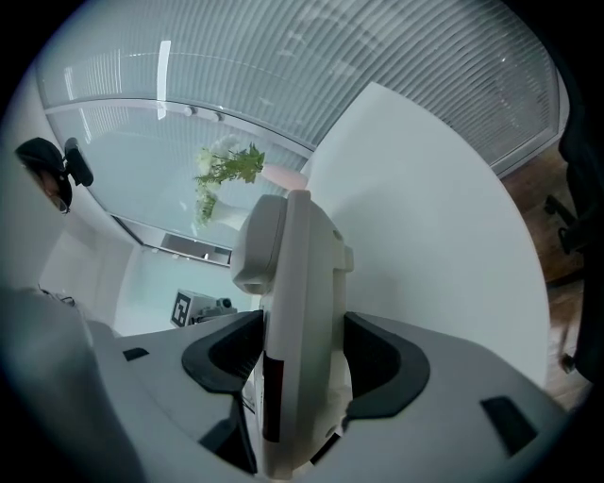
<question>how far apart point (x=364, y=317) and the telephone at (x=296, y=311)
Give it in mm. Reply in plain English.</question>
<answer>Around 52mm, point to point.</answer>
<question>how far apart point (x=319, y=145) and point (x=314, y=331)
Give it in mm. Reply in plain English.</question>
<answer>Around 423mm, point to point.</answer>
<question>how far apart point (x=256, y=115) and point (x=277, y=141)
Give it in mm. Reply in plain English.</question>
<answer>Around 100mm, point to point.</answer>
<question>how far apart point (x=350, y=118) and point (x=182, y=274)
Give it in mm. Reply in plain English.</question>
<answer>Around 2164mm, point to point.</answer>
<question>Order the telephone at (x=296, y=311) and point (x=256, y=115) by distance to the camera: which is closest? Reply in plain English.</question>
<answer>The telephone at (x=296, y=311) sits closer.</answer>
